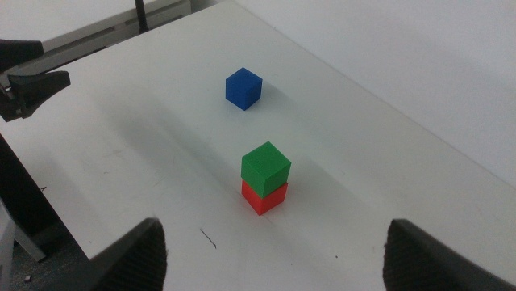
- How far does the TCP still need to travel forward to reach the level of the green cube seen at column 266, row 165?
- 36.1cm.
